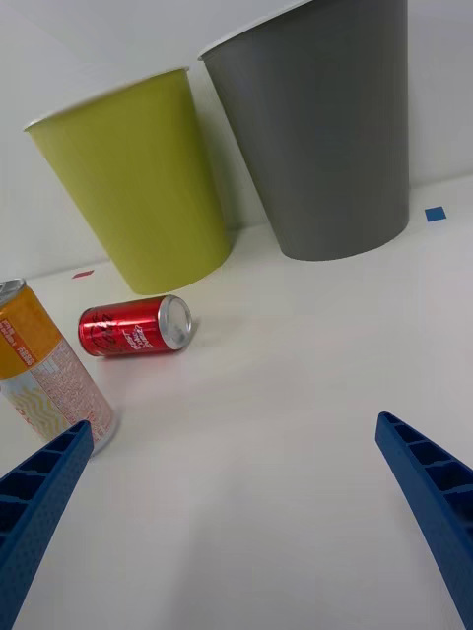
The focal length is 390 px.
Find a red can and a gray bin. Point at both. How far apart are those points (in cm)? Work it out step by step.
Red can: pixel (135, 326), depth ≈ 34.8 cm
Gray bin: pixel (317, 126), depth ≈ 34.6 cm
Difference across the image ≈ 24.4 cm
Depth difference = 34.8 - 34.6 = 0.2 cm
Distance = √(difference across the image² + depth difference²) = √(24.4² + 0.2²) = 24.4 cm
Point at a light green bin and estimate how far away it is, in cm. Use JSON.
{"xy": [136, 180], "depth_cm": 42.0}
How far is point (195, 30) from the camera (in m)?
0.472
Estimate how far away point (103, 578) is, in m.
0.204
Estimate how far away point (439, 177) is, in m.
0.517
